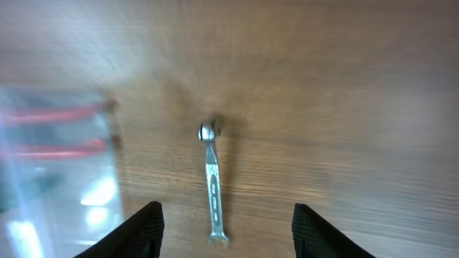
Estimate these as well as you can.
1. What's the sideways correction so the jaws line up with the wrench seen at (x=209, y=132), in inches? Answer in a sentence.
Taken left-right from the claw, the wrench seen at (x=209, y=132) is located 0.6 inches to the left.
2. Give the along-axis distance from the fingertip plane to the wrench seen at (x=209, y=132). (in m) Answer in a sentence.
In the gripper's forward direction, the gap from the tips to the wrench seen at (x=209, y=132) measures 0.101 metres.
